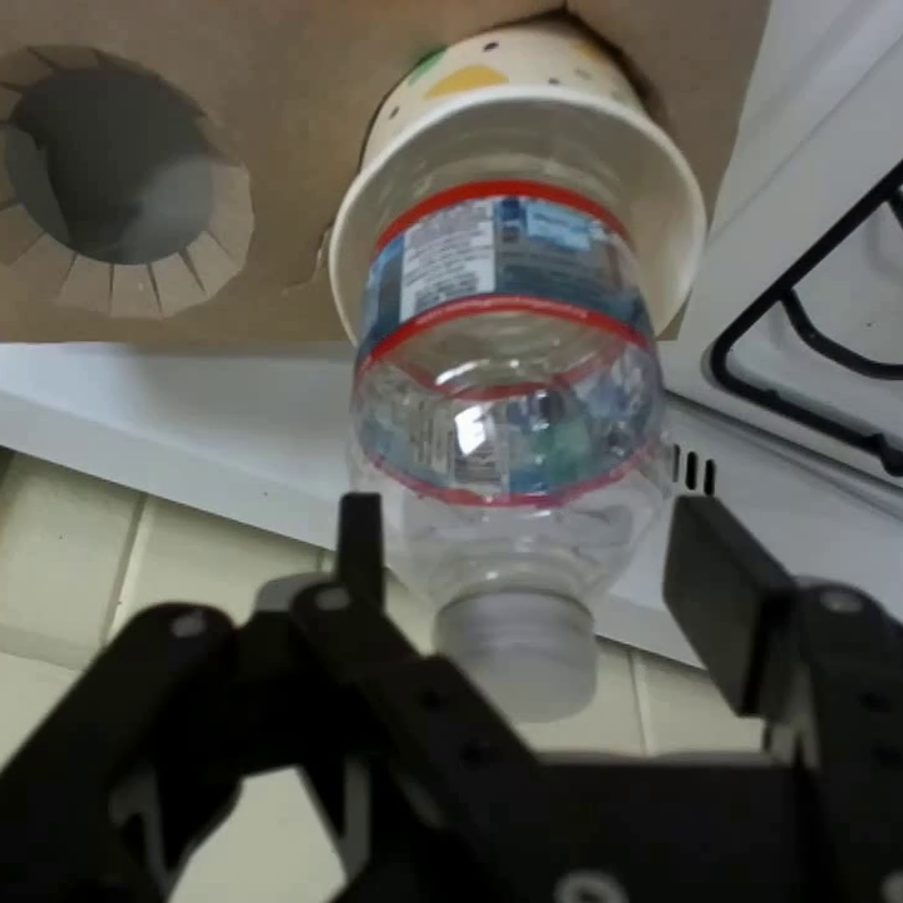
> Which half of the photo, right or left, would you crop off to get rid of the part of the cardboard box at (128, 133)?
Left
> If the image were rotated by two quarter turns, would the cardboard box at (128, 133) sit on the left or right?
Right
